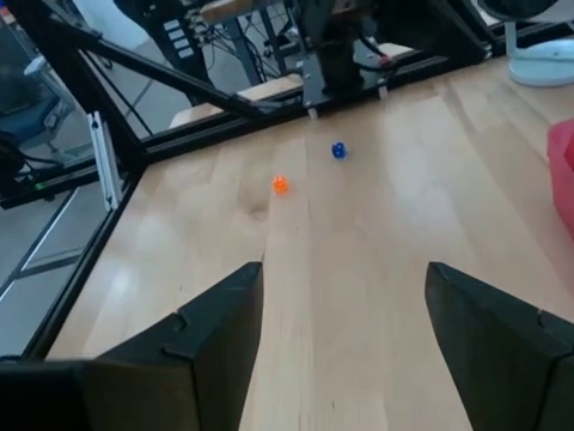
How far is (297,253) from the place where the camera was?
0.379 m

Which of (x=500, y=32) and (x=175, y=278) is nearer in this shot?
(x=175, y=278)

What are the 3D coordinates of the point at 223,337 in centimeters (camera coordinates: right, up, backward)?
(-1.2, -2.2, -7.2)

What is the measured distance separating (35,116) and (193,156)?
258.7 centimetres

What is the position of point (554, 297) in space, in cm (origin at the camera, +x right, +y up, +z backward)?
(18.4, -5.7, -25.5)

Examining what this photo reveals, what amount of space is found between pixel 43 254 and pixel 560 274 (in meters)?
2.539

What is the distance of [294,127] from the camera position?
57.5cm

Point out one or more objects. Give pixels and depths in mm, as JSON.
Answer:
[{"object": "tiny blue die", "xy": [339, 150], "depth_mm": 472}, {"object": "tiny orange die", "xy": [280, 186], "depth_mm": 465}]

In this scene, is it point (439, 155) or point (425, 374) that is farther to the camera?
point (439, 155)

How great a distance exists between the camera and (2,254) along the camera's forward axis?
242.0 cm

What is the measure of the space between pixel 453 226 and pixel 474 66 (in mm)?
312

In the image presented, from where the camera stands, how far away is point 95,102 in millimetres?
589

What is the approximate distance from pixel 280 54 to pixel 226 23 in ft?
4.297

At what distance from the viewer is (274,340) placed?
315mm

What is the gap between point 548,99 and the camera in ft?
1.347

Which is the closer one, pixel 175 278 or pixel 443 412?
pixel 443 412

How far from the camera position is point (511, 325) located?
67 millimetres

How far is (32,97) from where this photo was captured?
113.79 inches
